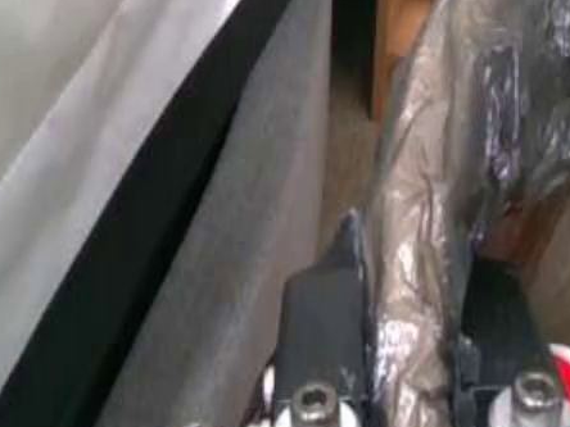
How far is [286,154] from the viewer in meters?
0.378

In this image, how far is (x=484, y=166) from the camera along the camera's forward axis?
12.8 cm

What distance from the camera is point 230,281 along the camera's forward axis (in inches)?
12.81

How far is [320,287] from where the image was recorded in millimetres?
122

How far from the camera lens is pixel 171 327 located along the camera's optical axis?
295 mm

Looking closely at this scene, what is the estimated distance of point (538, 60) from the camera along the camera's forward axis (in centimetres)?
13.8

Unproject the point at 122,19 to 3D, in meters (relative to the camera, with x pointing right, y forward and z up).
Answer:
(-0.042, 0.167, 0.038)

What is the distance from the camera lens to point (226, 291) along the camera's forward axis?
0.322 meters

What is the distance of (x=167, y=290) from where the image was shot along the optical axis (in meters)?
0.302

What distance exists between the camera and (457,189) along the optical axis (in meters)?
0.118

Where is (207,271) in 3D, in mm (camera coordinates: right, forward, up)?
(-38, 317, -22)
